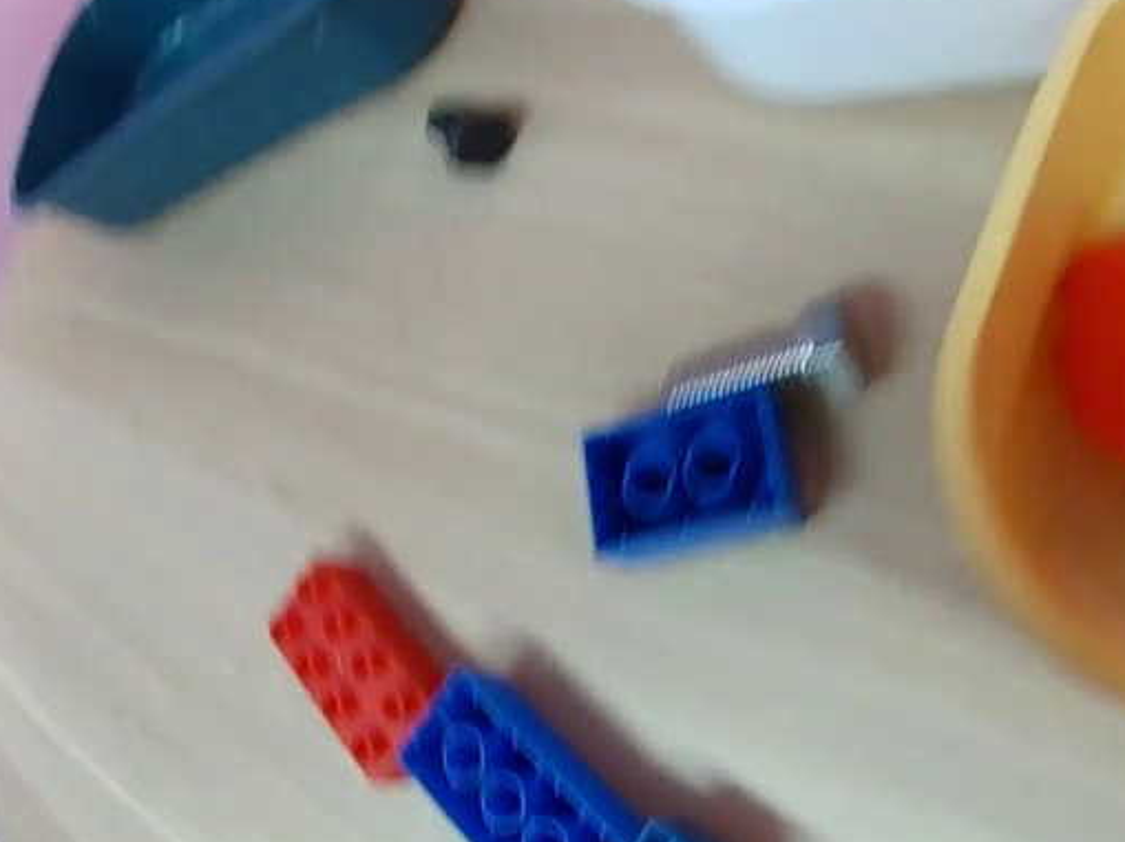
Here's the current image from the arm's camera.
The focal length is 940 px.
Should the blue brick @ 688,480 go down or up in the frame in order to reach the silver screw?
up
In terms of width, is the blue brick @ 688,480 smaller than 5 cm? (yes/no)
yes
